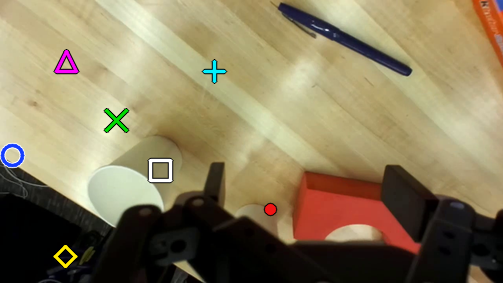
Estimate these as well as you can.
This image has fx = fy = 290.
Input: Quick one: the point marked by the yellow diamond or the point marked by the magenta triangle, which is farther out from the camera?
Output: the point marked by the yellow diamond
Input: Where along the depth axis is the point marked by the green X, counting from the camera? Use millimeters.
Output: 341 millimetres or so.
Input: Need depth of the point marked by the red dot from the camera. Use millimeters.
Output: 380 millimetres, roughly.
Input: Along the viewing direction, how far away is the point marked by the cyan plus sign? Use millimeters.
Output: It's 307 millimetres away.
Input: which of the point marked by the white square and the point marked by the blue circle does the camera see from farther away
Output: The more distant is the point marked by the blue circle.
